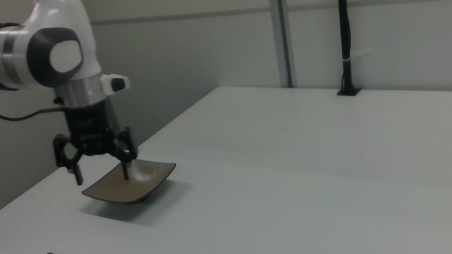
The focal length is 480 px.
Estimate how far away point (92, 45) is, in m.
0.834
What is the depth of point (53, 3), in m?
0.766
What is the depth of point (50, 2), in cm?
76.5
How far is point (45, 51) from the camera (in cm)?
72.3
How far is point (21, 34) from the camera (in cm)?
72.6
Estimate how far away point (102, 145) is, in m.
0.914
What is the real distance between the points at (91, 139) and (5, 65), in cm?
21.9
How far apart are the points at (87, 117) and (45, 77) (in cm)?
13.9
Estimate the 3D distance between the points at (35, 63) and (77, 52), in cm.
8.1
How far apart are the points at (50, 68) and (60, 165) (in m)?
0.250
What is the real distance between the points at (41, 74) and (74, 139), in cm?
20.0
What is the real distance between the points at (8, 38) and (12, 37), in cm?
0.7
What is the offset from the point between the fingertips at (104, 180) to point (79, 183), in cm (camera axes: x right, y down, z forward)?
-4.5, 0.7, -1.4
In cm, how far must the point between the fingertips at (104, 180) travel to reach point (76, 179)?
5.3
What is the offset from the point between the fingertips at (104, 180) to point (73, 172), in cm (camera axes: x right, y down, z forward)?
-5.3, -1.5, -2.3
